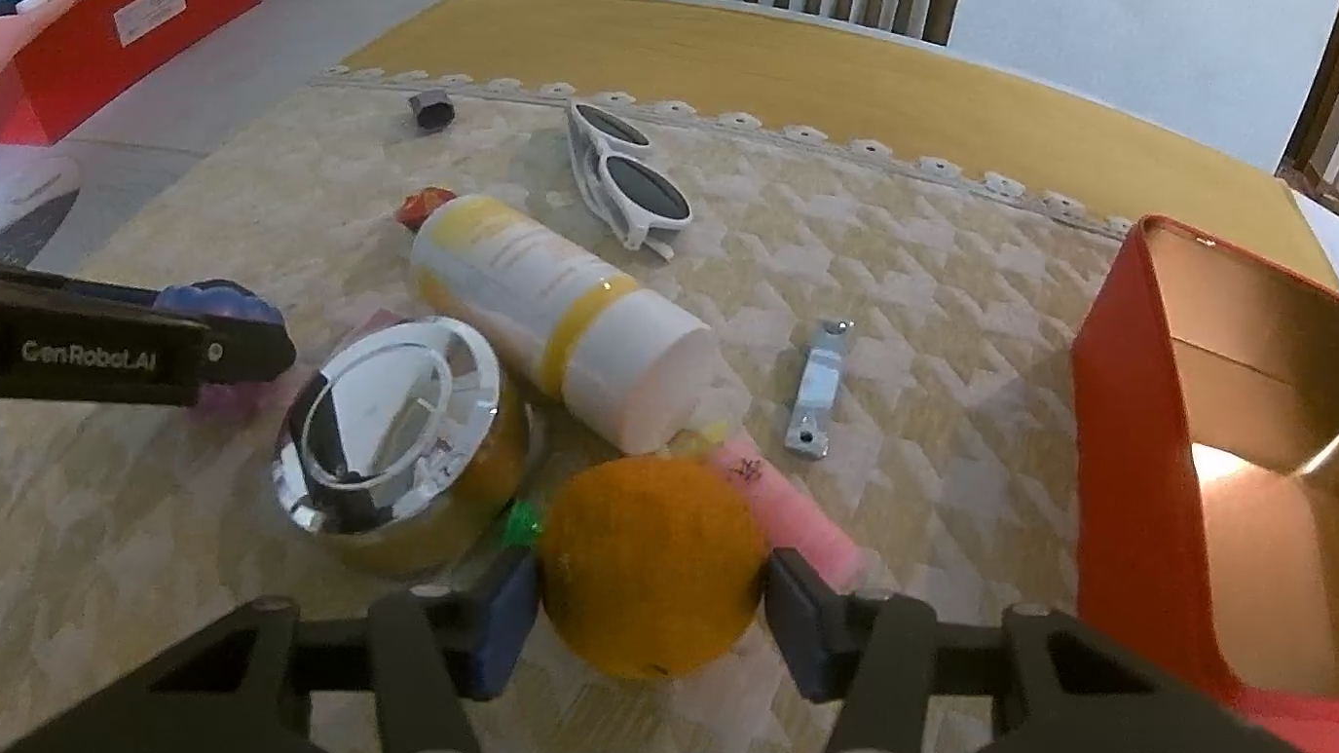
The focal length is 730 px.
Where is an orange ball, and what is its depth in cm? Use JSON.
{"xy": [652, 566], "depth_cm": 12.6}
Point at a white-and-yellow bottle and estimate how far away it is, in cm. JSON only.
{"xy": [555, 313], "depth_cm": 20.2}
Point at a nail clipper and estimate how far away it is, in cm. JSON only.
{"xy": [818, 391], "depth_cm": 22.8}
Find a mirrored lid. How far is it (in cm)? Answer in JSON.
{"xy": [399, 430], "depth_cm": 18.2}
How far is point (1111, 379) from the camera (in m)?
0.202
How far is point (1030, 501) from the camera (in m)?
0.208
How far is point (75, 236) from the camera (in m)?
0.317
